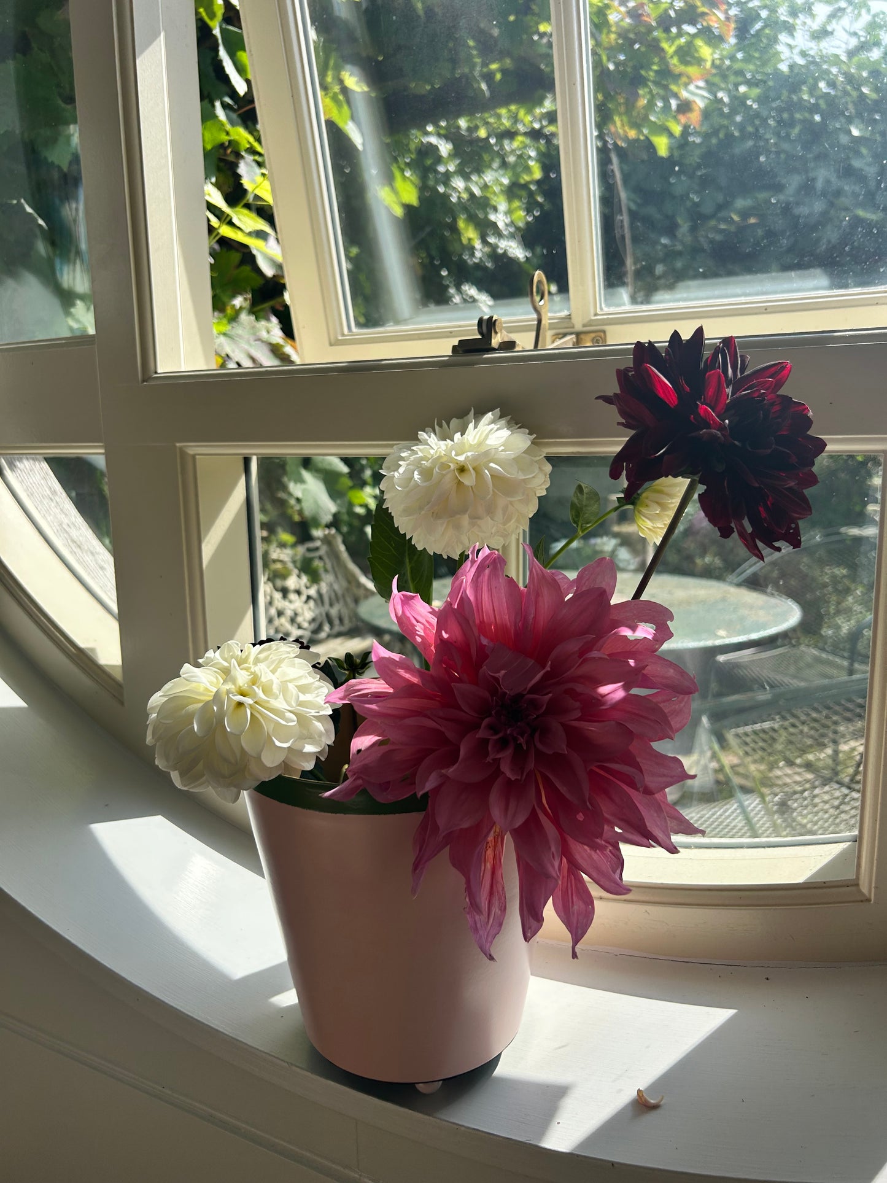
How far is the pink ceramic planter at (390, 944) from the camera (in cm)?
62.0
